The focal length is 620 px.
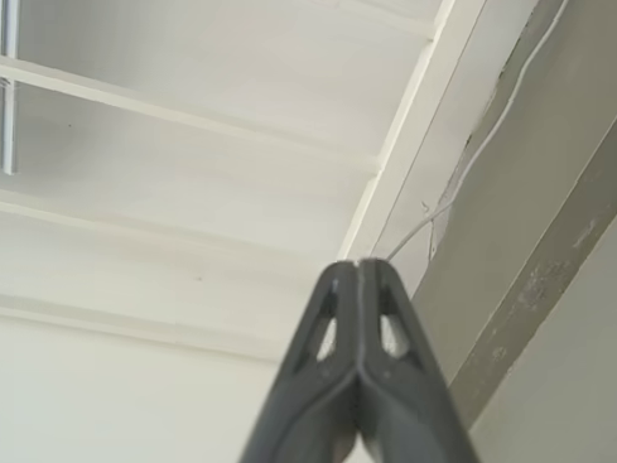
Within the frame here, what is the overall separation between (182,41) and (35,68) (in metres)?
0.268

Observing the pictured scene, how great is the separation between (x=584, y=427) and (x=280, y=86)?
2.212ft

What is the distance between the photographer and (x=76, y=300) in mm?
1017

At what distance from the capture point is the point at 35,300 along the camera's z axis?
39.01 inches

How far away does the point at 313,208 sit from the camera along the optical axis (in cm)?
116.3

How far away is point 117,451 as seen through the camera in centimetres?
100.7

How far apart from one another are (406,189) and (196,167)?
0.373m

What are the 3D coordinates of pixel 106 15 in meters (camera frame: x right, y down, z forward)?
(-0.305, -0.326, 0.947)

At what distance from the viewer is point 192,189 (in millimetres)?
1126

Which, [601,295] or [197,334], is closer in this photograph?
[601,295]

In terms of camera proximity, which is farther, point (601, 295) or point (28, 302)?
point (28, 302)

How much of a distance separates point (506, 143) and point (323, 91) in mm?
315

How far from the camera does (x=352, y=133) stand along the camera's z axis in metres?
1.076

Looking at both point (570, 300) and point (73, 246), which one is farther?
point (73, 246)

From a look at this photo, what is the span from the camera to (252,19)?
0.960 metres

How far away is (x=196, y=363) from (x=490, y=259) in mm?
517

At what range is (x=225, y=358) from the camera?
3.503 feet

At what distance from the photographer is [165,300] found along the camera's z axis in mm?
1057

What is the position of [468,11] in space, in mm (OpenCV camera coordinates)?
(189, -259, 724)

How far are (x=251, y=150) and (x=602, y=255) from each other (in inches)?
23.47

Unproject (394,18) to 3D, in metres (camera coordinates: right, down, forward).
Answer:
(0.102, -0.254, 0.735)
